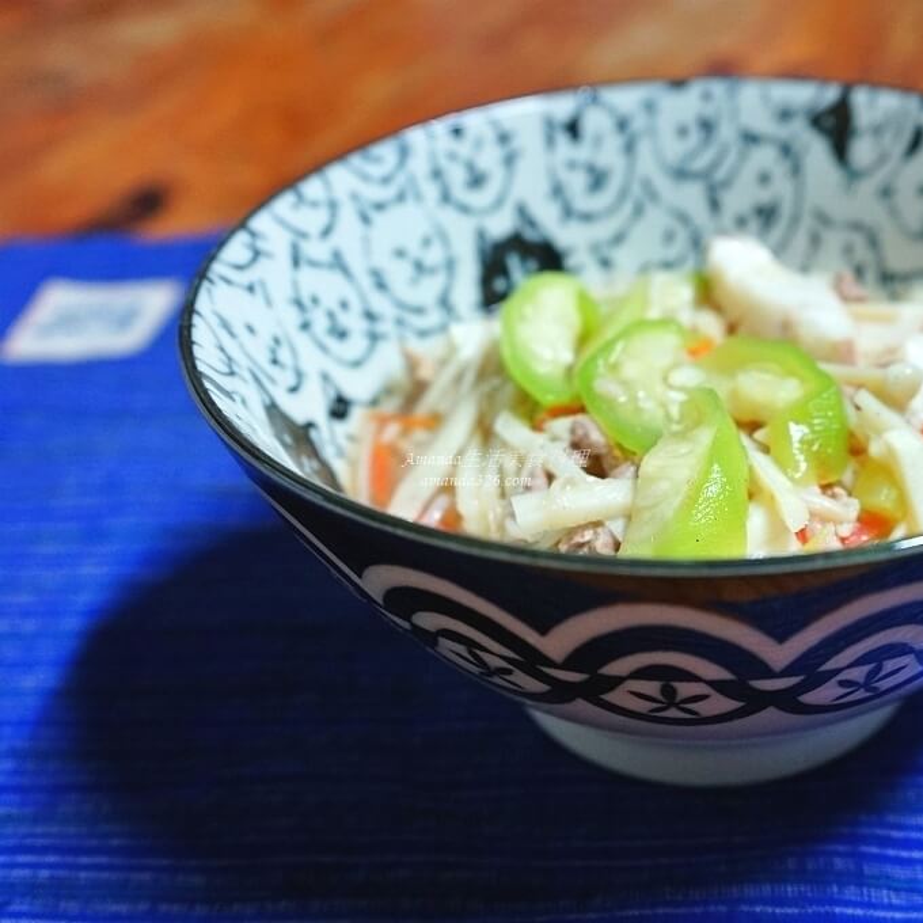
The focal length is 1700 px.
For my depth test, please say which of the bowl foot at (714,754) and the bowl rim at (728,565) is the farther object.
bowl foot
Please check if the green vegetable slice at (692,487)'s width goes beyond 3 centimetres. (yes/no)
no
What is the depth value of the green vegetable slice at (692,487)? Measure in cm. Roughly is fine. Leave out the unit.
24
